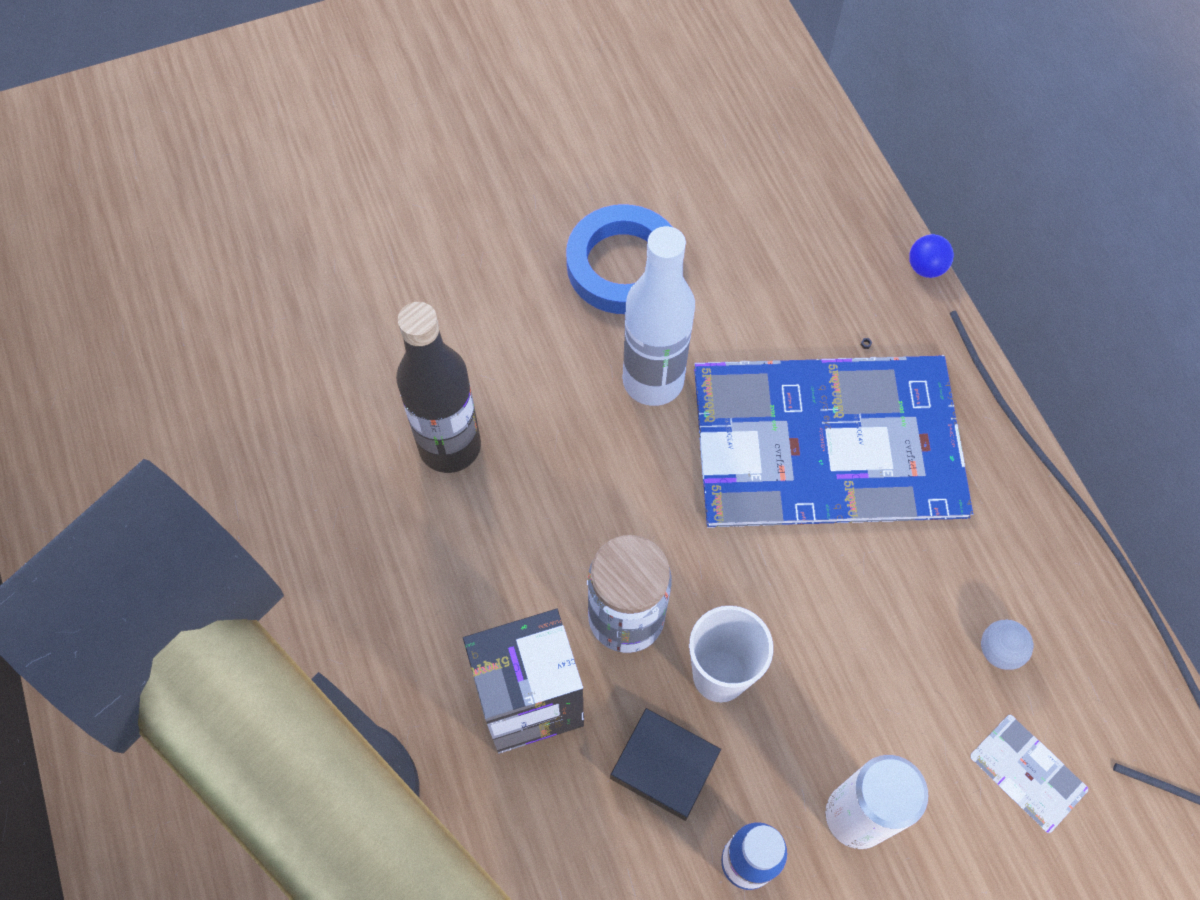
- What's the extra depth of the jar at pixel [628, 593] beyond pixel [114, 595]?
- Approx. 48.2 centimeters.
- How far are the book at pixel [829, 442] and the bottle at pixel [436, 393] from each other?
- Approx. 38.0 centimeters.
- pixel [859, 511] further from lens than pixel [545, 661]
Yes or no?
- Yes.
